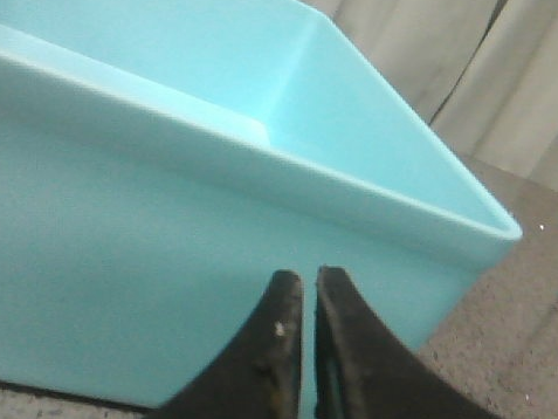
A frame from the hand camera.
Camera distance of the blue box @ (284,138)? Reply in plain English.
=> Maybe 16.1 inches.
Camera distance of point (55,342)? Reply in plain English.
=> Maybe 6.9 inches.
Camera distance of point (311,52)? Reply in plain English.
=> Maybe 16.6 inches.
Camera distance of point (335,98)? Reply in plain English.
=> Maybe 13.8 inches.
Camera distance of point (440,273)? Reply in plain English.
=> Maybe 7.0 inches.
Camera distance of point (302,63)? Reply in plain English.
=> Maybe 17.0 inches.
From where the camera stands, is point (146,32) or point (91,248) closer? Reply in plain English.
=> Point (91,248), by the look of it.
